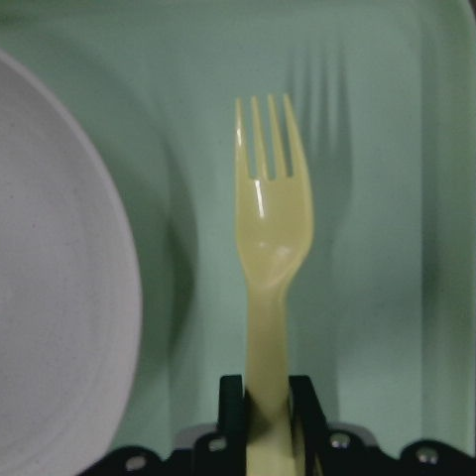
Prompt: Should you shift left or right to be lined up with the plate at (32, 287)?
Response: left

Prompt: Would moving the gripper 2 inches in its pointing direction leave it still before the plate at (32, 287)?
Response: no

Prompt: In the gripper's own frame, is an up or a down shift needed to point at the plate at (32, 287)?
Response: up

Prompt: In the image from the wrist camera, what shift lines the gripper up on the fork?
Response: 0.1 inches right, 2.8 inches up

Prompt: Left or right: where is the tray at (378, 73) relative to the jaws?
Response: right

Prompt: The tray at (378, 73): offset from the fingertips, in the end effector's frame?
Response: 1.6 inches right, 4.6 inches up, 0.7 inches forward

